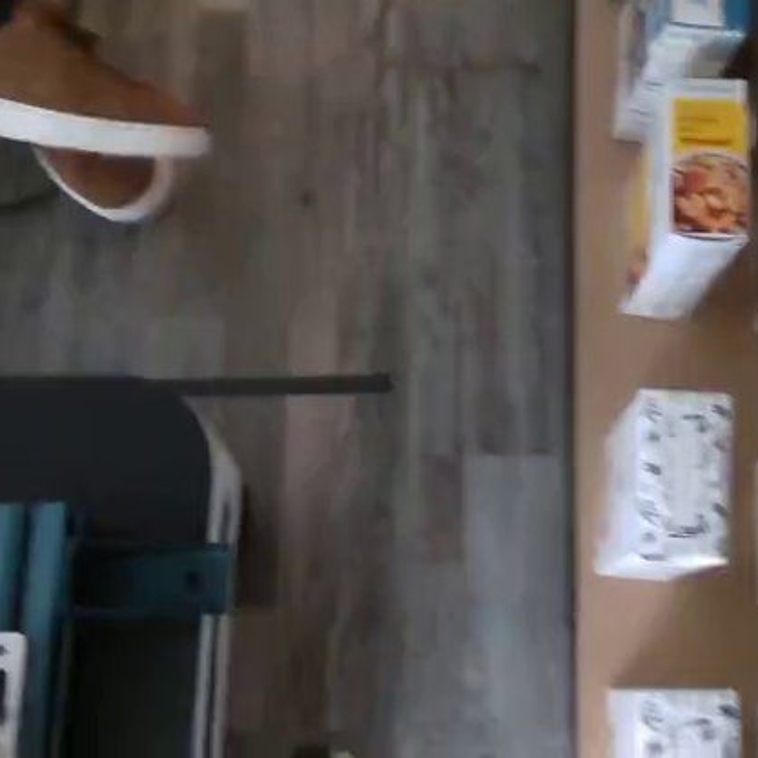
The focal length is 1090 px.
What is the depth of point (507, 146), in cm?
115.8
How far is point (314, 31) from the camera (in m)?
1.20
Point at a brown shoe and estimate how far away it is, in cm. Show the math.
Location: (121, 188)
Opposite edges: (57, 182), (169, 194)
Size in pixels = √((169 − 57)² + (194 − 182)²) = 113 px
Actual size ≈ 11.1 cm
Depth = focal length × actual size / size in pixels = 1090 × 11.1 / 113 = 107.1 cm
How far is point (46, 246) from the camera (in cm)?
112.8
